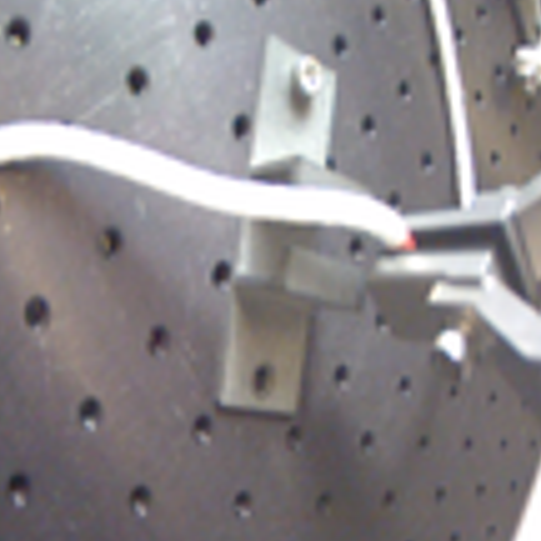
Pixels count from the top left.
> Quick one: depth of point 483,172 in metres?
approx. 0.238m
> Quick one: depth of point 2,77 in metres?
approx. 0.120m
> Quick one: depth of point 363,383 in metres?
approx. 0.192m
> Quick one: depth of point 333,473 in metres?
approx. 0.184m
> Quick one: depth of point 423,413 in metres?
approx. 0.213m
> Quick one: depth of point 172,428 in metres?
approx. 0.148m
